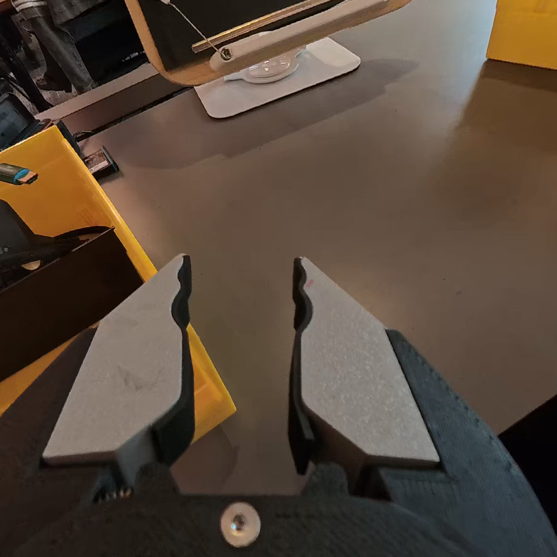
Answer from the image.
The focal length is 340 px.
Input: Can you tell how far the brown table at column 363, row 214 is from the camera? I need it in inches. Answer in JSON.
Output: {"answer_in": 12.6}
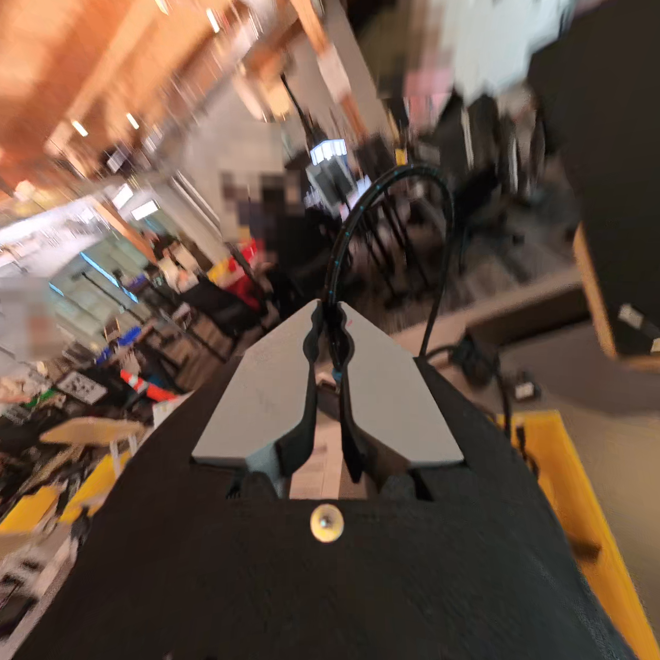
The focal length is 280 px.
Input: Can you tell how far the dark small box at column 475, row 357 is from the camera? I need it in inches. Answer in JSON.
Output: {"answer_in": 23.0}
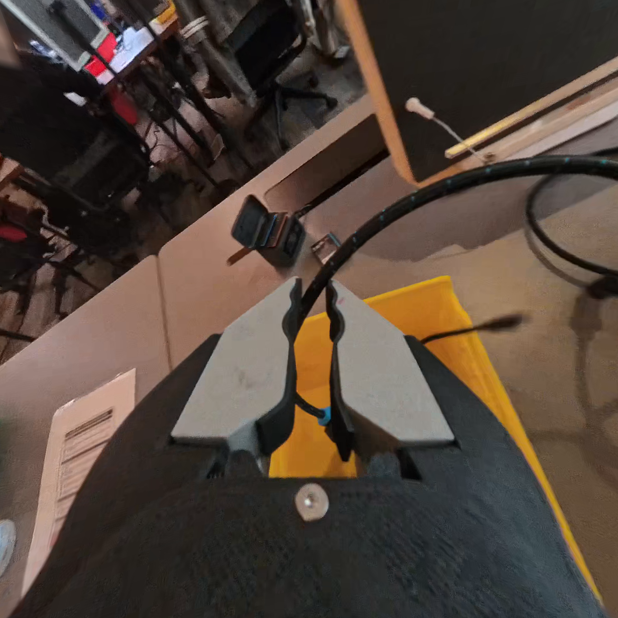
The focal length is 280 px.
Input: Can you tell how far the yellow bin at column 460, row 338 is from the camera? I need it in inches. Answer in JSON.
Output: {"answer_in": 9.2}
